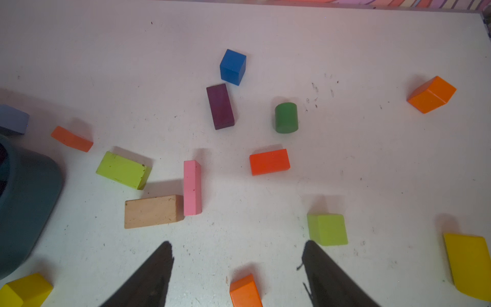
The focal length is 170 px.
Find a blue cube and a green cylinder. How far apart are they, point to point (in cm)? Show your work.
Blue cube: at (233, 67), depth: about 24.6 cm
Green cylinder: at (286, 117), depth: about 23.0 cm
Offset across the image: about 10.1 cm
Depth offset = 24.6 - 23.0 = 1.6 cm
Straight-line distance = sqrt(offset across the image^2 + depth offset^2) = sqrt(10.1^2 + 1.6^2) = 10.2 cm
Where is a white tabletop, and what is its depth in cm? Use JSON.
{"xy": [371, 159], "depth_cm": 24.3}
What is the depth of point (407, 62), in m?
0.282
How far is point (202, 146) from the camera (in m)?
0.249
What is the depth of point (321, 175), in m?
0.238
